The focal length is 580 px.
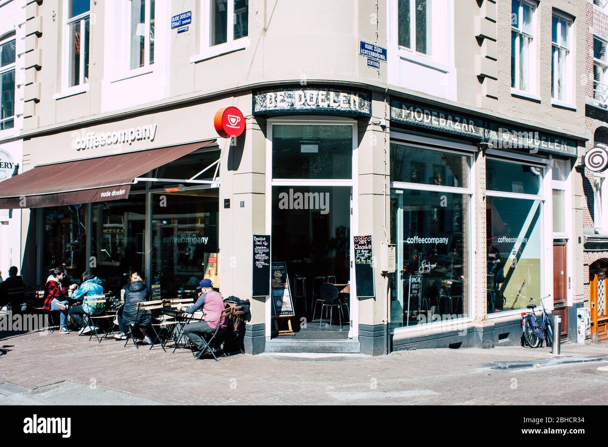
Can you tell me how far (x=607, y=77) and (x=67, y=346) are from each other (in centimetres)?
1734

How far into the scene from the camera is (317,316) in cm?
1255

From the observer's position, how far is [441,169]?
1233cm

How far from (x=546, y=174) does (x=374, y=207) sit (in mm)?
7335

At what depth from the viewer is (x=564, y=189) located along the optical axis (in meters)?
16.1

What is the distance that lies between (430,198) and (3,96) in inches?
522

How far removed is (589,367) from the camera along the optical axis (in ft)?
35.3

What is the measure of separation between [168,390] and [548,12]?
1390 centimetres

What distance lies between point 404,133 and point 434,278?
3173 millimetres

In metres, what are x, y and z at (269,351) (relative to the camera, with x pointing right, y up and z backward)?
(-0.61, -2.28, -10.33)

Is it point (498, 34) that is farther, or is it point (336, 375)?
point (498, 34)

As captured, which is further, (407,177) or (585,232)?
(585,232)

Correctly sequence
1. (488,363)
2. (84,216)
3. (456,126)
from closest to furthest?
1. (488,363)
2. (456,126)
3. (84,216)

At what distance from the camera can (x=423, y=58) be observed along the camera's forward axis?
11797 millimetres

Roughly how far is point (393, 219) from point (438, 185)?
1662mm

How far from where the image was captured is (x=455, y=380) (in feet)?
28.8

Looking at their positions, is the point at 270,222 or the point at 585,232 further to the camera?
the point at 585,232

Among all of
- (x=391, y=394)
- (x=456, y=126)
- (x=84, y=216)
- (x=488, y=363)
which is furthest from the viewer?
(x=84, y=216)

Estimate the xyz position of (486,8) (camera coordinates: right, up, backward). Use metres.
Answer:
(4.15, 4.88, -13.16)

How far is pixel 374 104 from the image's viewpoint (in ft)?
34.7

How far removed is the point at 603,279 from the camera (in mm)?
17859

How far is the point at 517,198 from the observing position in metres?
14.6

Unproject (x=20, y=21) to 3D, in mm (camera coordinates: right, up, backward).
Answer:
(-8007, 5719, -16375)
